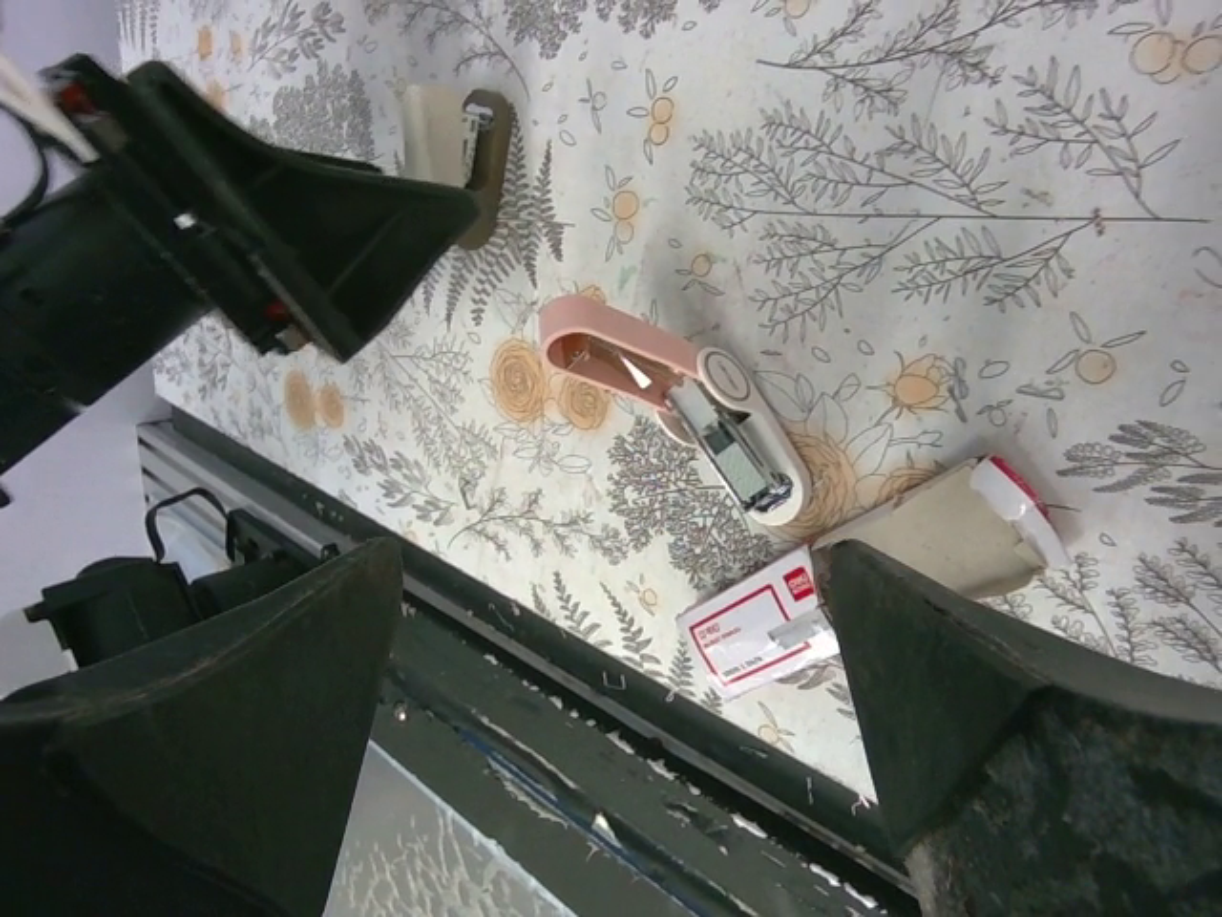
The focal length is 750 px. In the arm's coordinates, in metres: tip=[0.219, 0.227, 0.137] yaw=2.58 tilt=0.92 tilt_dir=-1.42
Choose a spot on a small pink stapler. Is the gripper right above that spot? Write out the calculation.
Small pink stapler: at (707, 400)
Going straight down, the gripper lands at: (877, 455)
Offset right in the picture ≈ -0.052 m
Offset up in the picture ≈ 0.016 m
Picture right, in the arm's axes = (cos(yaw), sin(yaw)) = (cos(2.58), sin(2.58)) = (-0.846, 0.533)
Picture up, in the arm's axes = (-sin(yaw), cos(yaw)) = (-0.533, -0.846)
Move = offset right × picture right + offset up × picture up = -0.052 × (-0.846, 0.533) + 0.016 × (-0.533, -0.846) = (0.035, -0.041) m
New position = tip + move = (0.219, 0.227) + (0.035, -0.041) = (0.254, 0.186) m
Length of the move = √(0.035² + (-0.041)²) = 0.054 m
Lined up (within 0.02 m)? 0.054 ≥ 0.02, so no
